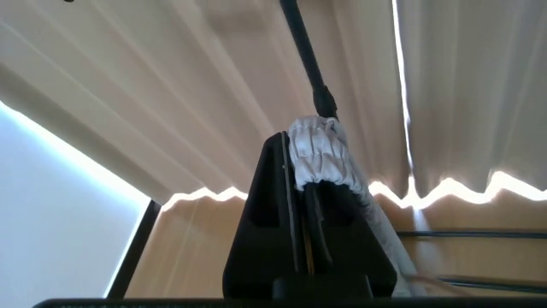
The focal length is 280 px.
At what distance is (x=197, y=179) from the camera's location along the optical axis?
1.481m

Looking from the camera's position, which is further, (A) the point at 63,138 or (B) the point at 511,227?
(A) the point at 63,138

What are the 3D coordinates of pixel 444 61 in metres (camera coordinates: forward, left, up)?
(0.685, -0.423, 0.220)

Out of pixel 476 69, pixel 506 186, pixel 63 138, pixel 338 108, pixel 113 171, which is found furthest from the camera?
pixel 113 171

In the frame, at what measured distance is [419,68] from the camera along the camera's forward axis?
2.274 ft

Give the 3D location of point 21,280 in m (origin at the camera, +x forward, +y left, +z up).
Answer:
(1.101, 0.965, -0.501)

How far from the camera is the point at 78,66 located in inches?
37.61

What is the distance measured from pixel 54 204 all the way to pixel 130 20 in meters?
0.937

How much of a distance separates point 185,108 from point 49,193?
75.7cm

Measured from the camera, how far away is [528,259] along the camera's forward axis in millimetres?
894

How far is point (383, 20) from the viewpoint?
1.979 feet

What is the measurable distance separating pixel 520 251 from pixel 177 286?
1.407 meters

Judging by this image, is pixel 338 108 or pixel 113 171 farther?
pixel 113 171

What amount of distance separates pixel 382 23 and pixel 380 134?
41.1cm

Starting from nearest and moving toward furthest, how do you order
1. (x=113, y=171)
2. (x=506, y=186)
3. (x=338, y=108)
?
(x=338, y=108), (x=506, y=186), (x=113, y=171)

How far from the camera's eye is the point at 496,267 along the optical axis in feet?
3.004

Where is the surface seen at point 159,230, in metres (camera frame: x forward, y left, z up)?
(1.663, 0.650, -0.462)

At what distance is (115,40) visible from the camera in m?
0.825

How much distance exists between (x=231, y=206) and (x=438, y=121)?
1.071 meters

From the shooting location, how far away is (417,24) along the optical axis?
59.9cm

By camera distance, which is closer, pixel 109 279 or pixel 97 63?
pixel 97 63

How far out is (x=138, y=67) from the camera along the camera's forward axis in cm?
89.7

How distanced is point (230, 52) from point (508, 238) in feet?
3.554
